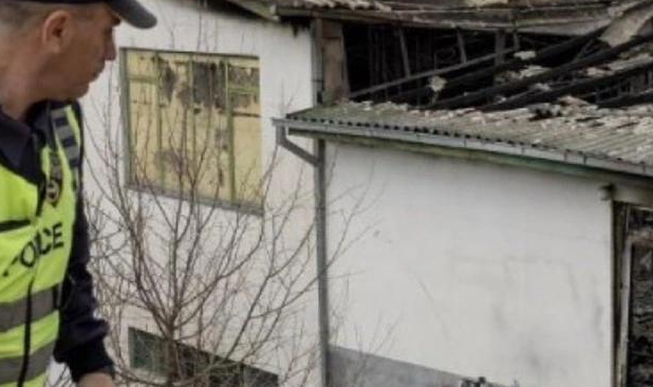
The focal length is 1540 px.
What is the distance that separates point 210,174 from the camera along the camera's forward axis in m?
14.9

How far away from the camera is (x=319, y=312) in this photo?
13.8 metres

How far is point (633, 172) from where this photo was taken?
10.4m

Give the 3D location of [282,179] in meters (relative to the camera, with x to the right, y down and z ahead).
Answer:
(-0.40, -0.13, 14.08)

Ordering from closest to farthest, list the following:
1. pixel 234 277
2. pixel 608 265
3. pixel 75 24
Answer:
pixel 75 24 < pixel 608 265 < pixel 234 277

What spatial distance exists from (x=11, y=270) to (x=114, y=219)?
28.5 feet

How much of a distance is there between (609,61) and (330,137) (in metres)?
2.72

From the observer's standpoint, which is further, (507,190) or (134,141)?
(134,141)

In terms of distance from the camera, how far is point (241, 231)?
34.9ft

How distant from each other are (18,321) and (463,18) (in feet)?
37.9

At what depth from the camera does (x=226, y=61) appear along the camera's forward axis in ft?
48.4

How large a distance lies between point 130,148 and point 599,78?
13.3 feet

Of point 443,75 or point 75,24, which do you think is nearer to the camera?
point 75,24

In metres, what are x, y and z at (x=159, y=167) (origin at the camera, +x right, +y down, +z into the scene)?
(-1.61, -0.25, 14.94)

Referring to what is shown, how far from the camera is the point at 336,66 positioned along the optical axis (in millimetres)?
13801

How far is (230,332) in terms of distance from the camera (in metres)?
14.0

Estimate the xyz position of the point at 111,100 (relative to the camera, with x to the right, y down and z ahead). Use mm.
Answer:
(-2059, -886, 14870)

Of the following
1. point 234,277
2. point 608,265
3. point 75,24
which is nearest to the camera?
point 75,24

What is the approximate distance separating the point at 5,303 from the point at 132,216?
6119 millimetres

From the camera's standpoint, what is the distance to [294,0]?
13.6 m

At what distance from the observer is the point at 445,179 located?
41.2 ft

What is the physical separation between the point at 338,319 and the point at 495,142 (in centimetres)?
290

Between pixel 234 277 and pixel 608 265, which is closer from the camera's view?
pixel 608 265
